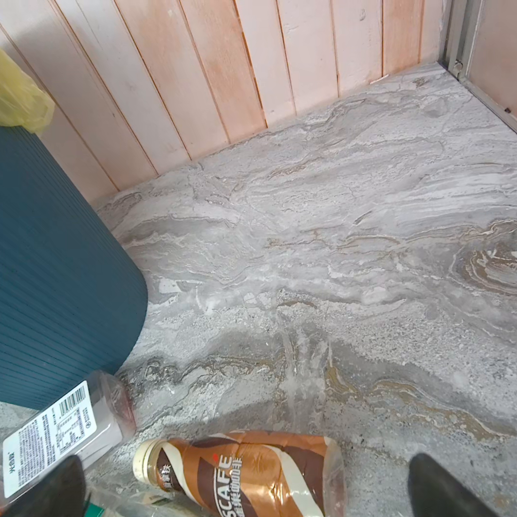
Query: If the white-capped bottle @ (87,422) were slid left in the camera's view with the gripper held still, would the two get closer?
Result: no
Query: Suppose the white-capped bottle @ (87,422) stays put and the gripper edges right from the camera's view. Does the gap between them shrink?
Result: no
